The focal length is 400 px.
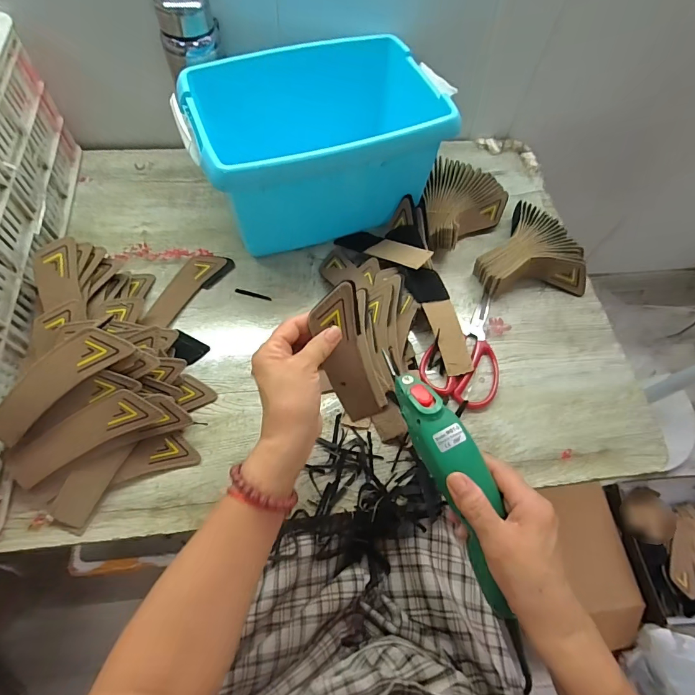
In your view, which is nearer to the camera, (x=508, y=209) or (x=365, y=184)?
(x=365, y=184)

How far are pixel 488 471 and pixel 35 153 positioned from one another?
2.232ft

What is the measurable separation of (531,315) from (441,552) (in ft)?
1.125

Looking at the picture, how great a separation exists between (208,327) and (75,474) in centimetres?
21.8

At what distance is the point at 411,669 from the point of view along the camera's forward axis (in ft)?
1.093

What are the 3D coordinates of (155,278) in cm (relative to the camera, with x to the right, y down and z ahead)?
(-27.0, -9.7, 56.1)

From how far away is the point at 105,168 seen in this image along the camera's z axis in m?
0.668

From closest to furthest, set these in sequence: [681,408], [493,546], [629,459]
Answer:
[493,546] → [629,459] → [681,408]

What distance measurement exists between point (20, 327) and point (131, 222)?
0.217m

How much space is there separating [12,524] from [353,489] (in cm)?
35.4

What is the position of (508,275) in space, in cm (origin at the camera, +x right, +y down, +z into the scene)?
(22.5, -10.0, 55.6)

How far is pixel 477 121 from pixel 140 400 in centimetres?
73.6

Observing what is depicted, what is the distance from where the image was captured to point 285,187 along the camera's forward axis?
19.02 inches

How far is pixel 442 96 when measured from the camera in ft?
1.678

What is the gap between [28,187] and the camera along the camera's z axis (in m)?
0.522

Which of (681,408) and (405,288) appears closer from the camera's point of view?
(405,288)

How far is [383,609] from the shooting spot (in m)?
0.445

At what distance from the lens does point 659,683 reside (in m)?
0.725

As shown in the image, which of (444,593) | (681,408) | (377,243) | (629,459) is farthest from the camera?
(681,408)

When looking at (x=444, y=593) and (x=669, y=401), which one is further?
(x=669, y=401)

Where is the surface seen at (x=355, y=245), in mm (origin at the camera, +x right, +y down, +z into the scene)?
(12, -153, 601)

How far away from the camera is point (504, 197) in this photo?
2.044ft

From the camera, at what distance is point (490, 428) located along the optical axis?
0.493 metres
